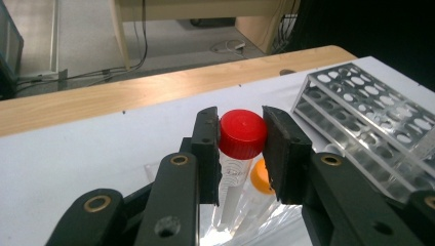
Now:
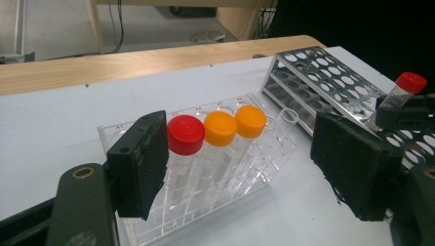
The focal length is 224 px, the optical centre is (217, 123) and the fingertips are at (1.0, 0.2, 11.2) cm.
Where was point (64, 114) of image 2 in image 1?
[105, 142]
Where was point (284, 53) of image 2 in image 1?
[317, 74]
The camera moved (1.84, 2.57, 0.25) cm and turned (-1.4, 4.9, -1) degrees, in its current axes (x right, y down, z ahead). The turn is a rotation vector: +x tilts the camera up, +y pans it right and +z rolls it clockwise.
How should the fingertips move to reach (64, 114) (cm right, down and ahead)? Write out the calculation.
Match in image 1: (105, 142)
Lens distortion: small
With the camera's turn undone = (105, 142) rotated by (1.4, -4.9, 1) degrees = (80, 135)
Parallax in y = 135 - 114 = 21 px
Pixels from centre = 135 - 123 = 12 px
Depth = (focal length * move down - pixels from centre * move ahead) / parallax = (224 * 2.57 - 12 * 0.25) / 21 = (575.68 - 3) / 21 = 572.68 / 21 = 27.3 cm
Right of the camera: about -18.9 cm
Down from the camera: about -1.1 cm
From the fingertips = (right, down, depth) - fingertips = (-18.9, -1.1, 27.3) - (1.0, 0.2, 11.2) = (-19.9, -1.3, 16.1) cm
Between the fingers? no
